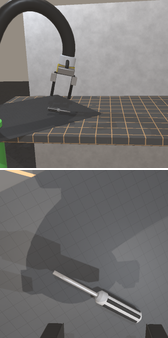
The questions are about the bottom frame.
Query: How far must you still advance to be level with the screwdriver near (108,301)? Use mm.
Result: 52 millimeters
